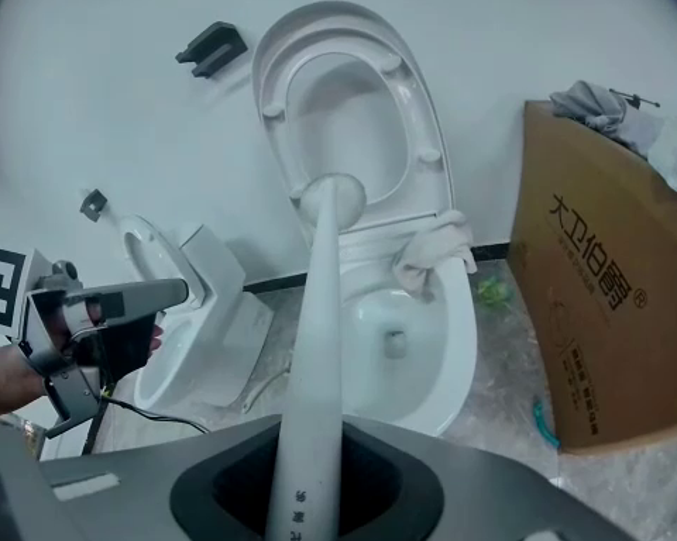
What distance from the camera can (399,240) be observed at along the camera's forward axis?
1.716 ft

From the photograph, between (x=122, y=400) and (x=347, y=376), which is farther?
(x=122, y=400)

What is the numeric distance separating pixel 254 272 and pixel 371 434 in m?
1.191

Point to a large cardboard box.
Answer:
(610, 323)

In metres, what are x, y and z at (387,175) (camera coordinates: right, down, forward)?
(0.118, -0.229, 0.506)

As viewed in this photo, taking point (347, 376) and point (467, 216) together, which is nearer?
point (347, 376)

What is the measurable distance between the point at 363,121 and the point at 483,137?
0.439 metres

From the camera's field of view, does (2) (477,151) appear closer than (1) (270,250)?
Yes

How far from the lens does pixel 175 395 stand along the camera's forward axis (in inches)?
21.40

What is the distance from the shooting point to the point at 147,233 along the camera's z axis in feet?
1.907

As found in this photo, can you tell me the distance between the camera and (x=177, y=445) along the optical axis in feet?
0.154

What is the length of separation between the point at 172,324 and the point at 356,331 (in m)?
0.833

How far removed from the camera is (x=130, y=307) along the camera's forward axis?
0.394 feet

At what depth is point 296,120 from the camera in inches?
17.05

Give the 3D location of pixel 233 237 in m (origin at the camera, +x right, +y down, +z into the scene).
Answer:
(-0.513, -0.176, 0.987)

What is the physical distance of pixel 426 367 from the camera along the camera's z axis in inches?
19.36

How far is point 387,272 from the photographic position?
551mm

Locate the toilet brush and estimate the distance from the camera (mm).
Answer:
(316, 365), 92 mm

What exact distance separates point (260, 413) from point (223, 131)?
1125 mm
